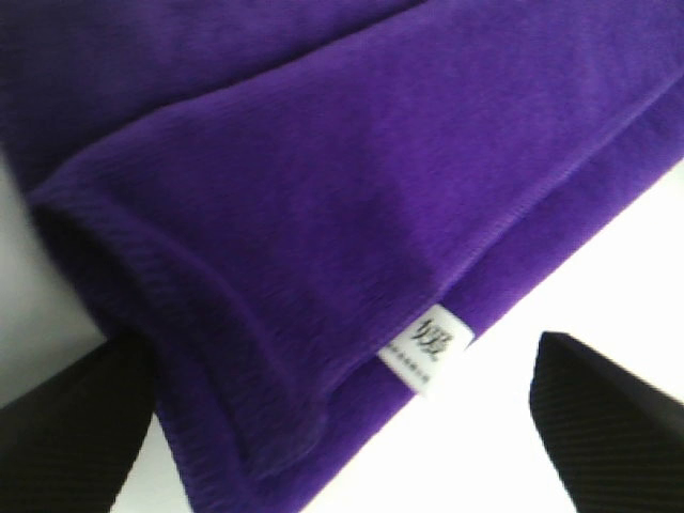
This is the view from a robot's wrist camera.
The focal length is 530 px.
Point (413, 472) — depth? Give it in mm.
161 millimeters
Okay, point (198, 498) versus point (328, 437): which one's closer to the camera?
point (198, 498)
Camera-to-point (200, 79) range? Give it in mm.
118 millimeters
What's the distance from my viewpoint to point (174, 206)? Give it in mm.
114 millimeters
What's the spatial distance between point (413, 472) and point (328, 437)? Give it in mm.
41 millimeters
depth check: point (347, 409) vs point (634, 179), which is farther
point (634, 179)
